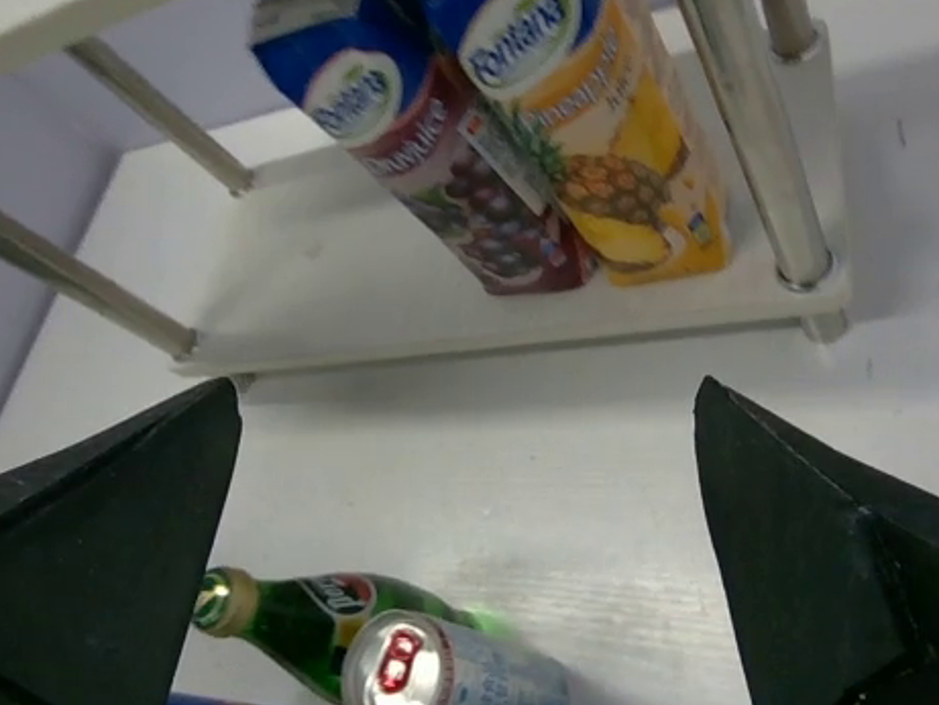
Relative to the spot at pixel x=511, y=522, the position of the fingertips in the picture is higher.
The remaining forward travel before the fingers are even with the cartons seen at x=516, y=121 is 19.4 cm.
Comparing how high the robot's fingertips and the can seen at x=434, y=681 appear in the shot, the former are higher.
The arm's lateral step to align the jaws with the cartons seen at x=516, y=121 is 1.4 cm right.
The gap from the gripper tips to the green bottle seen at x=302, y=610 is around 25.6 cm.
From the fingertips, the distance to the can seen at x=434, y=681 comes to 22.6 cm.
